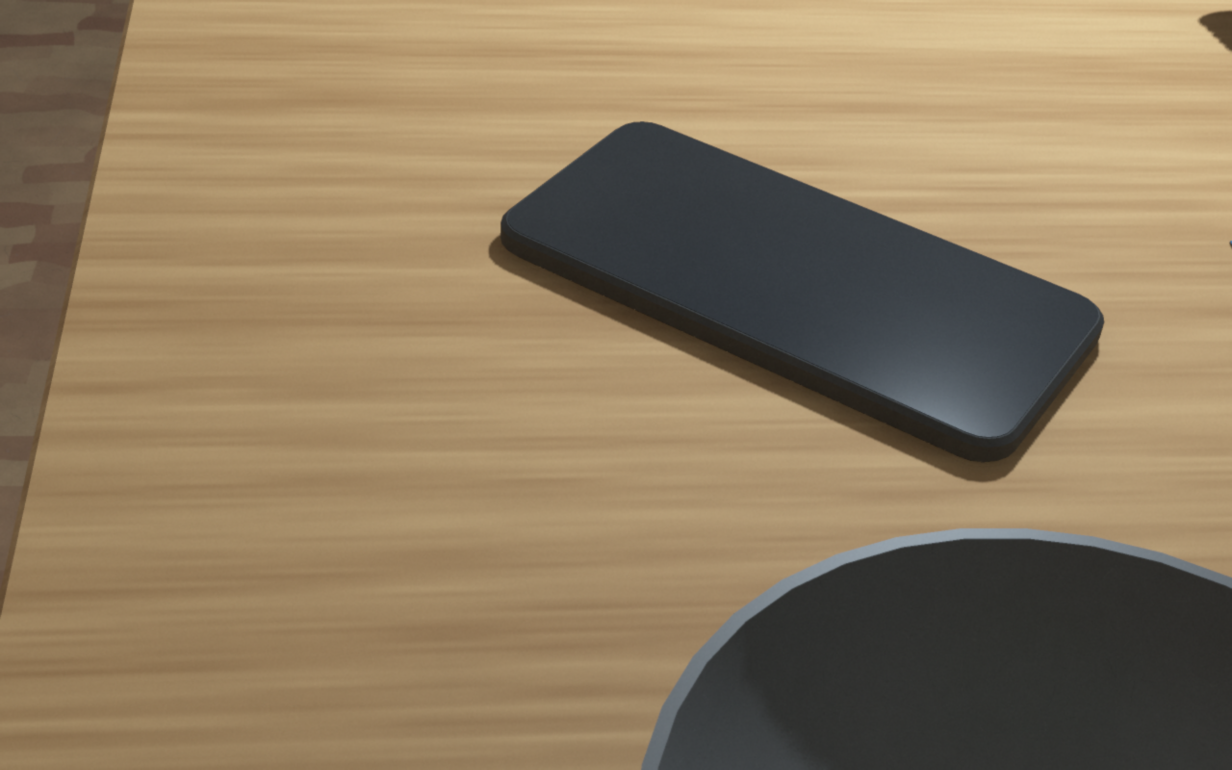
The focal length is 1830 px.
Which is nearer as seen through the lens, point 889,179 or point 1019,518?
point 1019,518

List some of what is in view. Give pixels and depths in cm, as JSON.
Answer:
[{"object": "phone", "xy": [810, 287], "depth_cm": 50.4}]

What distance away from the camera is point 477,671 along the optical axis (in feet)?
1.317

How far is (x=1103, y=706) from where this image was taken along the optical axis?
1.261 feet

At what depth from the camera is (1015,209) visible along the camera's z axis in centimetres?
55.5

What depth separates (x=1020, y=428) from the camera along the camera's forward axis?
46.5 cm

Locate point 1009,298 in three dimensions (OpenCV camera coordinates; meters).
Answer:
(0.108, -0.024, 0.506)

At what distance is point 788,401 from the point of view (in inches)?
18.85

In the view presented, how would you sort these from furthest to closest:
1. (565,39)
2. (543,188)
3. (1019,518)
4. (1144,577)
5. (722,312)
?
(565,39), (543,188), (722,312), (1019,518), (1144,577)

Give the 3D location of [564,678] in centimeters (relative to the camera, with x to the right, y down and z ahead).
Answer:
(-1.1, 6.4, 40.2)

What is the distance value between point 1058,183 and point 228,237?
252 millimetres

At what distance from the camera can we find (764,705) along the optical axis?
1.196ft

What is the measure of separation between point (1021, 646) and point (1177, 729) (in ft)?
0.116

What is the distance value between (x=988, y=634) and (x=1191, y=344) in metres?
0.160

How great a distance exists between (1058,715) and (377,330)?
0.207 meters

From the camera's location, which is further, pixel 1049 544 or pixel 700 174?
pixel 700 174

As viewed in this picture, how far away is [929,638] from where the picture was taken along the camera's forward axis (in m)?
0.384

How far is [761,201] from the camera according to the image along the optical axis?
53.5 centimetres
